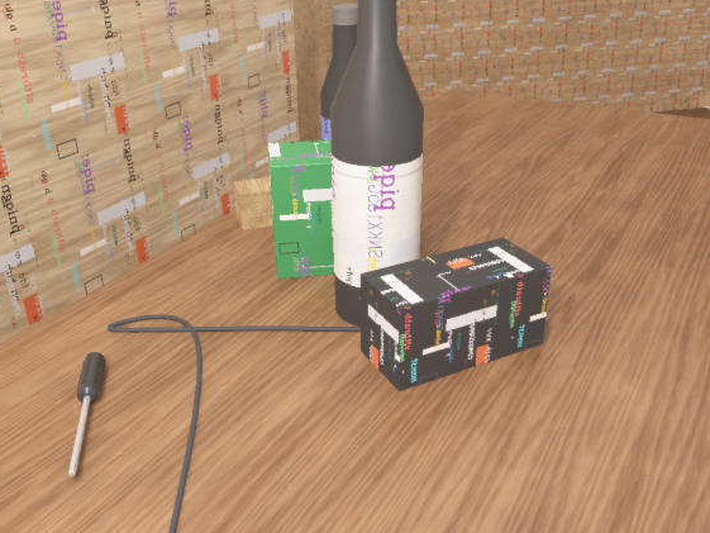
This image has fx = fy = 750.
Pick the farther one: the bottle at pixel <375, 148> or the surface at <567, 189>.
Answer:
the surface at <567, 189>
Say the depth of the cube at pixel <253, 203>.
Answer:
84.3 centimetres
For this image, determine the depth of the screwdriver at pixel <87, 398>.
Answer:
56.1 centimetres
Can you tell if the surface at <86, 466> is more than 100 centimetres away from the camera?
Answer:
no
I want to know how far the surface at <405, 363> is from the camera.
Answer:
57.2 centimetres
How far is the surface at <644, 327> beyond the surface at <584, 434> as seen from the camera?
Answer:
12.6 centimetres
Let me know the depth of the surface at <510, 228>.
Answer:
84.8 centimetres
